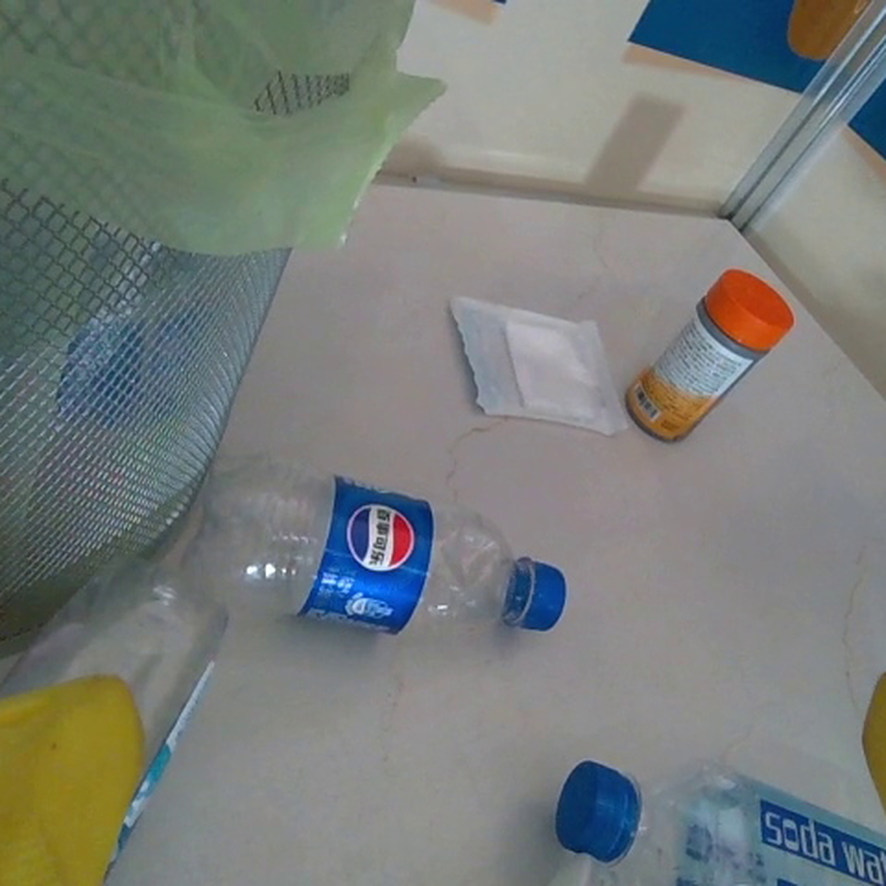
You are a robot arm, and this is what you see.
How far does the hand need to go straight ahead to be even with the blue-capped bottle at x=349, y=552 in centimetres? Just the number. 15.6
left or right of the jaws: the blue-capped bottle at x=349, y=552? left
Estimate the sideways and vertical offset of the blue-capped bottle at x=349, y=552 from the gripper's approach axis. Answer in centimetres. left: 5.4; down: 8.2
